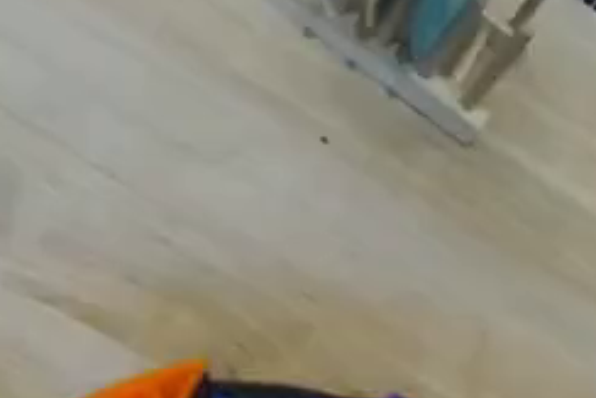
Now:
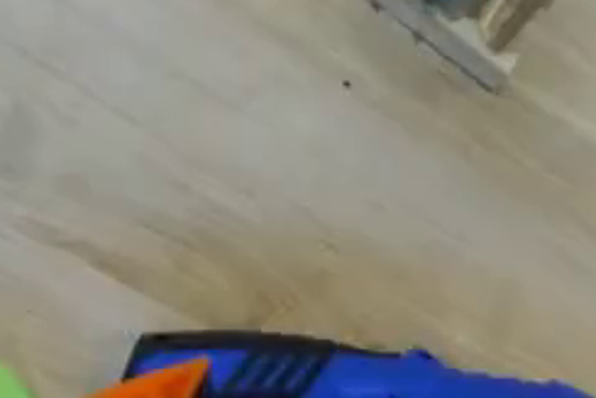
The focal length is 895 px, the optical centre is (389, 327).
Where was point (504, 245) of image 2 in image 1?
[479, 294]
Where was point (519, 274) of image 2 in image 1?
[493, 322]
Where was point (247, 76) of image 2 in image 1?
[227, 134]
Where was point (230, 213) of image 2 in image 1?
[211, 266]
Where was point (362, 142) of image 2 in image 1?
[339, 196]
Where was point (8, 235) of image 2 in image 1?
out of view
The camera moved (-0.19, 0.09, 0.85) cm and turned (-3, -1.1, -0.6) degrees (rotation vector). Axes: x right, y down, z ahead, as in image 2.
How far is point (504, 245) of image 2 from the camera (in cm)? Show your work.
In image 1: (479, 294)
Lens distortion: small
Corrected for the turn = (479, 294) rotated by (3, 1.1, 0.6) degrees = (497, 248)
Shift in x = 497 - 504 = -7 px, too small to triangulate
Depth ≈ 40.7 cm
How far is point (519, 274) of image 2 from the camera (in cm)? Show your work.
In image 1: (493, 322)
Lens distortion: small
Corrected for the turn = (493, 322) rotated by (3, 1.1, 0.6) degrees = (511, 276)
Shift in x = 511 - 519 = -8 px, too small to triangulate
Depth ≈ 40.5 cm
